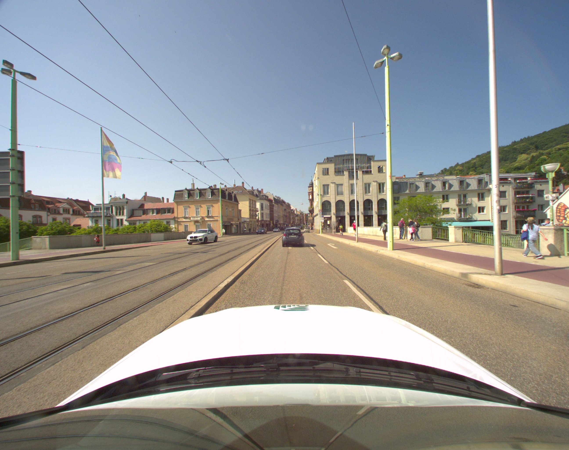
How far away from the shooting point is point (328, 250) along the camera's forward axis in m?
13.8

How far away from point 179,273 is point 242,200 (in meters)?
61.3

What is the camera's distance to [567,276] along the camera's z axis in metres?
5.06

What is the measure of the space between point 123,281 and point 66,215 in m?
95.4

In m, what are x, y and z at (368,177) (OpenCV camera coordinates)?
(16.48, -9.37, 43.82)

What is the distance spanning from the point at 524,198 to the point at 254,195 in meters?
64.4

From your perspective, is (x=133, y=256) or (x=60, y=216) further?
(x=60, y=216)

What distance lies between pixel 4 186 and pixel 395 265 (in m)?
21.2

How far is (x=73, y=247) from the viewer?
19179mm

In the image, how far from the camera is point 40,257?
13.2 meters

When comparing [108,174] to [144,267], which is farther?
[108,174]

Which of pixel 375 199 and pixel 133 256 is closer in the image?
pixel 133 256

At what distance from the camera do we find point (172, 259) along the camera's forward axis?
1083 centimetres

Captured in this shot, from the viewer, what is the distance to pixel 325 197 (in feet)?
146

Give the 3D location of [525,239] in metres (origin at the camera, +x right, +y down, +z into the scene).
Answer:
(8.71, 0.56, 7.83)

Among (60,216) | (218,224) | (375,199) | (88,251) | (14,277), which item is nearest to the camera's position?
(14,277)

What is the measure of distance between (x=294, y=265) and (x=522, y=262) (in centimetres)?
745

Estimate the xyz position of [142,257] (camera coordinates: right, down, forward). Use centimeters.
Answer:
(-803, 184, 1173)

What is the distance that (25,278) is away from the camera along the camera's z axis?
7.54 metres

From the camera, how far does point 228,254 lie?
12.2 metres

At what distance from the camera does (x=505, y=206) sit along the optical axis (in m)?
42.4

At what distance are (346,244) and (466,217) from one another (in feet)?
124

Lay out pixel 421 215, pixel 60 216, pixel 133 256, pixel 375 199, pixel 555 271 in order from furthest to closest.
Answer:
pixel 60 216, pixel 375 199, pixel 421 215, pixel 133 256, pixel 555 271
